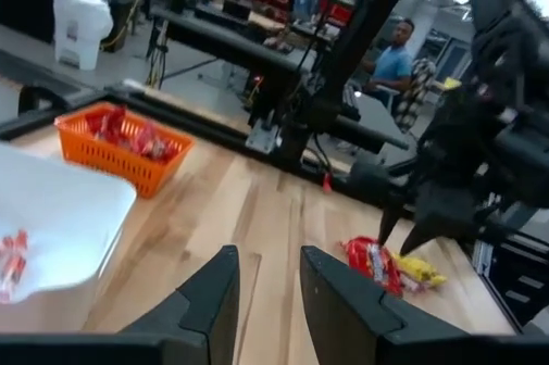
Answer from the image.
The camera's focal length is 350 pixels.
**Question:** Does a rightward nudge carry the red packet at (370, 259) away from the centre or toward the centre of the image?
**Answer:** away from the centre

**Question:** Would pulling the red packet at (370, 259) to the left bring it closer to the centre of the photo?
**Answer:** yes

